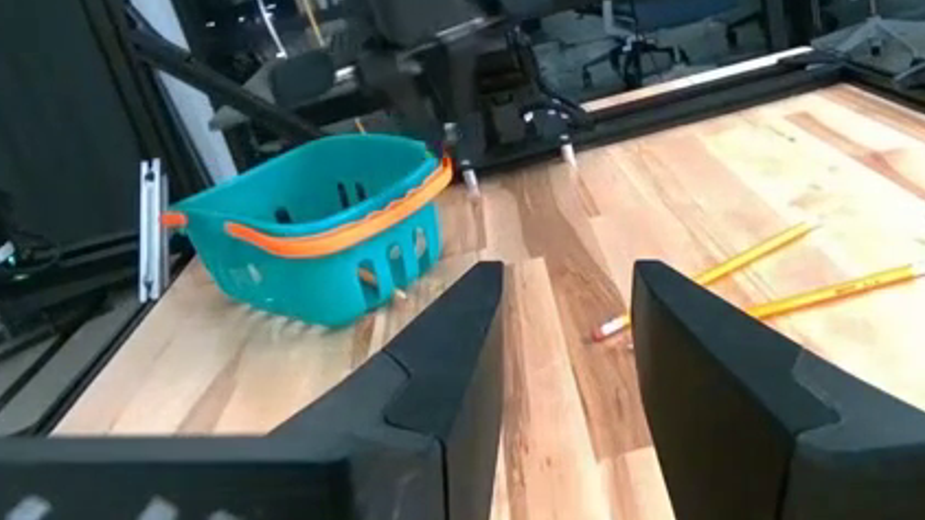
- forward TCP travel left to the pencil at pixel (766, 246): 33.6cm.
- left or right from the gripper to the teal basket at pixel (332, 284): Left.
- sensor-to-teal basket distance: 49.2cm.
- lateral correction for the pencil at pixel (766, 246): Right 16.5cm.
